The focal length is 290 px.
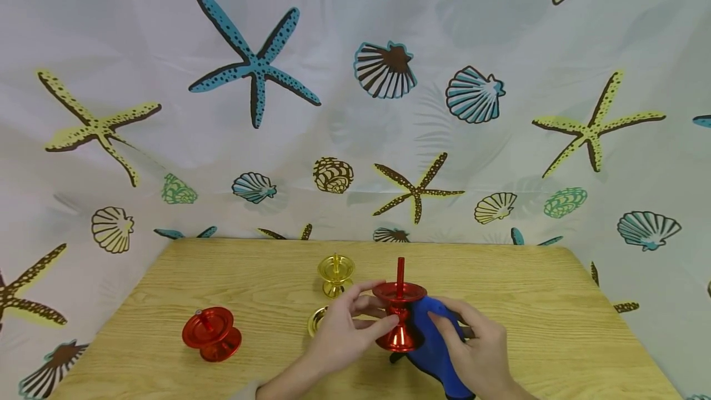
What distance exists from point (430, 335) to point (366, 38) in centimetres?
45.6

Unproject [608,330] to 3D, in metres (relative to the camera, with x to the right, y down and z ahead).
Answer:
(0.454, 0.285, 0.574)

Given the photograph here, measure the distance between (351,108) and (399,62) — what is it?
0.108 m

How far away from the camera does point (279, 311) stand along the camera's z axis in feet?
1.874

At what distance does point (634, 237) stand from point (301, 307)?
0.671 metres

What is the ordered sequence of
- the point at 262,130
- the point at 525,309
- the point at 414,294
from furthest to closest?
1. the point at 525,309
2. the point at 262,130
3. the point at 414,294

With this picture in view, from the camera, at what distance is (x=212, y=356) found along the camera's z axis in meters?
0.505

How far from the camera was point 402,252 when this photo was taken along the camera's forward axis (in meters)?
0.715

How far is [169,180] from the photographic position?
605 millimetres

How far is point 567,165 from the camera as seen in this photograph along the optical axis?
22.98 inches

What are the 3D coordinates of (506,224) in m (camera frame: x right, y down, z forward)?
(0.315, 0.071, 0.707)

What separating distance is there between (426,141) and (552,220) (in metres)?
0.396

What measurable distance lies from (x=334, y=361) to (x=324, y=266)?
25.6 centimetres

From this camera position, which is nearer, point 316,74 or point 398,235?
point 316,74

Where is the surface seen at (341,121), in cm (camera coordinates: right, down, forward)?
(-5.8, -14.5, 50.4)

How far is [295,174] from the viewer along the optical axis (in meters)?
0.594

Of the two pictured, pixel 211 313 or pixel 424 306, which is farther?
pixel 211 313

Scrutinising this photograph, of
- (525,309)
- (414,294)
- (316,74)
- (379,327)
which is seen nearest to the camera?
(379,327)

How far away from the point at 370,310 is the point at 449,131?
352 millimetres

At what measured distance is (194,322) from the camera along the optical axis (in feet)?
1.525

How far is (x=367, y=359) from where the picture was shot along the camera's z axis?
0.511m

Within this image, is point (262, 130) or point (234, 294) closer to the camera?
point (262, 130)

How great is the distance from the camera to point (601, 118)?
1.671 ft
